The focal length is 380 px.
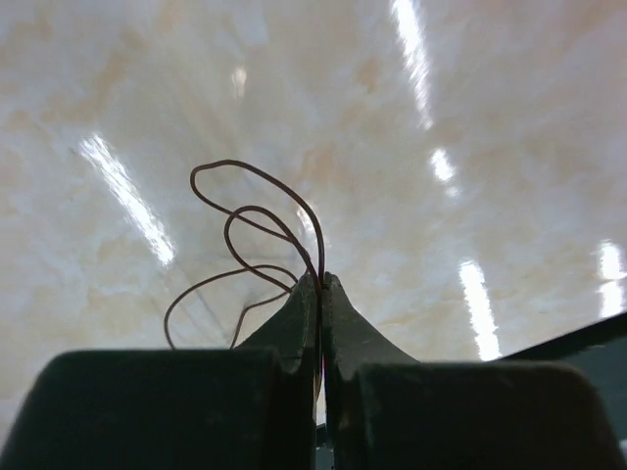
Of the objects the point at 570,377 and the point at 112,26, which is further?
the point at 112,26

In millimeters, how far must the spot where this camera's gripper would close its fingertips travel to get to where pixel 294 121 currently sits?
80

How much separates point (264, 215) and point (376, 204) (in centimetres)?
6.0

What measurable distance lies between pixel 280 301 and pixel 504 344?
157 mm

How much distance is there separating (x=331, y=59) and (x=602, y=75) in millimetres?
136

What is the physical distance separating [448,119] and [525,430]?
181 mm

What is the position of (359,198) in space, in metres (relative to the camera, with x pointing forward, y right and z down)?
(0.201, 0.021, -0.020)

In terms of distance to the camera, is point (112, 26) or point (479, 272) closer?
point (112, 26)

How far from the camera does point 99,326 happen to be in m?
0.218

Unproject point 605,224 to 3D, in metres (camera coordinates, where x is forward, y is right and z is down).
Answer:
(0.225, 0.171, -0.007)

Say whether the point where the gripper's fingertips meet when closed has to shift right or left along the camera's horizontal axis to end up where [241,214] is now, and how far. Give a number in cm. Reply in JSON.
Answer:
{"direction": "left", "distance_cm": 4.1}

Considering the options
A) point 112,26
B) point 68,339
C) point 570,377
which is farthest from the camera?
point 68,339

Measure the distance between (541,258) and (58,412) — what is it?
0.254 meters

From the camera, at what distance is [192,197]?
191 millimetres

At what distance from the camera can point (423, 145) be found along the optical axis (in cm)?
19.3

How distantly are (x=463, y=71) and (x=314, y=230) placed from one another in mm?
106

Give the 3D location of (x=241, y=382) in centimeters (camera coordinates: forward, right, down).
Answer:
(3.2, -0.7, 1.3)

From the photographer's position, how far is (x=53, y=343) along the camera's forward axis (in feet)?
0.719

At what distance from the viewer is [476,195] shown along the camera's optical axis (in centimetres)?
20.8

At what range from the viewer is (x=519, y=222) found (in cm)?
21.8

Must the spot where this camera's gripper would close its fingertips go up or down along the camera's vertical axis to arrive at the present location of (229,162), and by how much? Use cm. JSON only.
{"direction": "up", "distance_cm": 5.5}

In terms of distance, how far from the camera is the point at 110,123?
172mm

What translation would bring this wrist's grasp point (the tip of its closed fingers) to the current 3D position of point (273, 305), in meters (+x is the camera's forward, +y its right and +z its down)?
(0.075, -0.027, 0.022)

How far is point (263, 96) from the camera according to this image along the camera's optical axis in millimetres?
174

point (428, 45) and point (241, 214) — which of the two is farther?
point (241, 214)

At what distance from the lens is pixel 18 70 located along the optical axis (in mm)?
159

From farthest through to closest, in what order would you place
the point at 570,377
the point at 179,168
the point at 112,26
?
the point at 179,168 → the point at 112,26 → the point at 570,377
